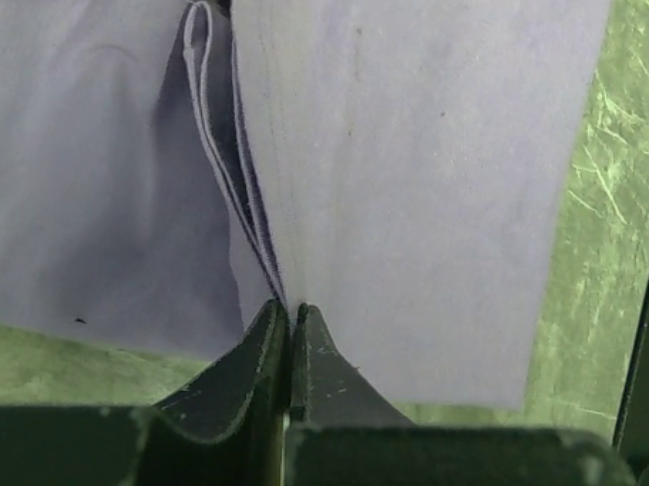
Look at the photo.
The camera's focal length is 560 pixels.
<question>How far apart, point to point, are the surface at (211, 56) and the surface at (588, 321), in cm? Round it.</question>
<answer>Roughly 23 centimeters.</answer>
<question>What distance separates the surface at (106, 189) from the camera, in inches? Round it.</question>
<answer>The depth is 7 inches.</answer>
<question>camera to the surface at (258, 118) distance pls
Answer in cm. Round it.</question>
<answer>The camera is 19 centimeters from the surface at (258, 118).</answer>
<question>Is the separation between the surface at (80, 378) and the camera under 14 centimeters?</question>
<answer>no</answer>
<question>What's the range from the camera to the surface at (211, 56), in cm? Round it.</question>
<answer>The camera is 18 centimeters from the surface at (211, 56).</answer>
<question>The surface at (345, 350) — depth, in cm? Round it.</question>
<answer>It's 22 centimeters away.</answer>
